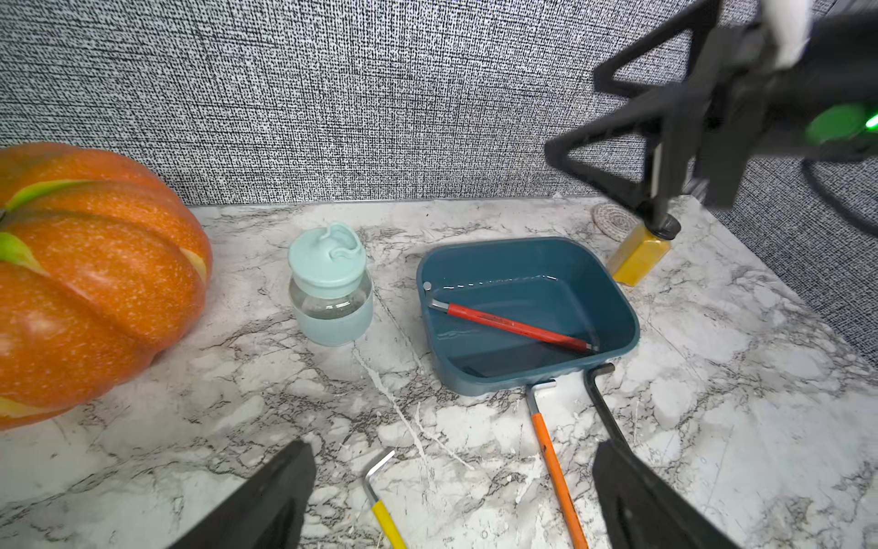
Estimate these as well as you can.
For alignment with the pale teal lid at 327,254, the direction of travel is left.
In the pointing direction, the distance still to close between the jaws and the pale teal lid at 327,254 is 18cm.
